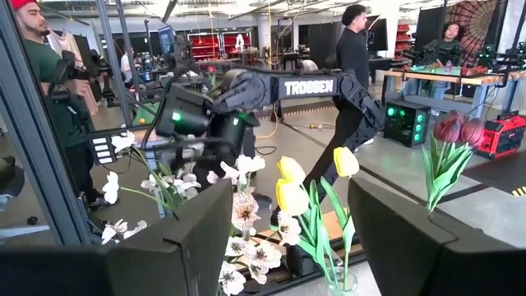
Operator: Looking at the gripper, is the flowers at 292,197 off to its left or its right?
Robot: right
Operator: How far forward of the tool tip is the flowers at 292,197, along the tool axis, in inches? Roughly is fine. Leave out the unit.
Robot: 7
